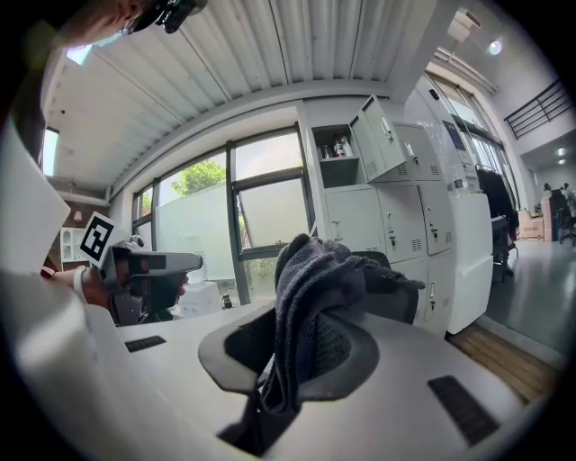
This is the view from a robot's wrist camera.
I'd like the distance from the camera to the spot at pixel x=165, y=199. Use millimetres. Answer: Approx. 1882 millimetres
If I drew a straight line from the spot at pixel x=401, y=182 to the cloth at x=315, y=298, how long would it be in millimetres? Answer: Approx. 945 millimetres
